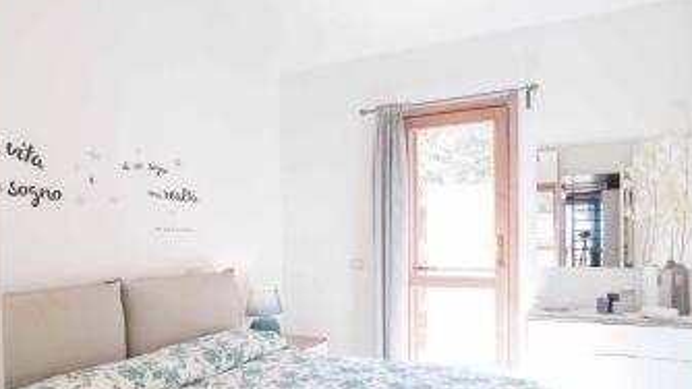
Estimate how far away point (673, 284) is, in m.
2.789
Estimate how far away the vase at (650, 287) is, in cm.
281.8
